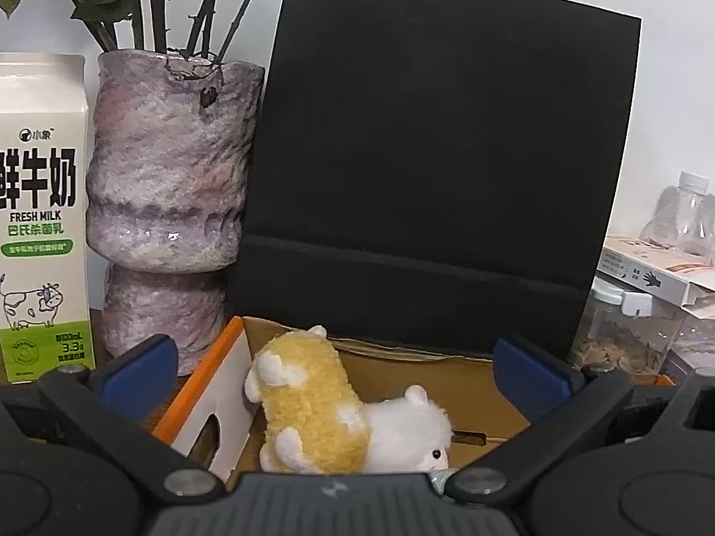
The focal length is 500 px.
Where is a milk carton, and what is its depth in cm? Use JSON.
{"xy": [34, 122], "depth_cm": 26.3}
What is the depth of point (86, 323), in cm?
31.5
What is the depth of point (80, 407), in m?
0.076
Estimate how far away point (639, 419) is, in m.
0.078
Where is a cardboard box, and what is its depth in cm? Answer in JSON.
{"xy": [226, 442], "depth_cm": 26.3}
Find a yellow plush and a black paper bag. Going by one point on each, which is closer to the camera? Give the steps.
Yellow plush: pixel (318, 430), depth ~ 24.4 cm
Black paper bag: pixel (439, 144), depth ~ 31.2 cm
Depths: 24.4 < 31.2
Closer: yellow plush
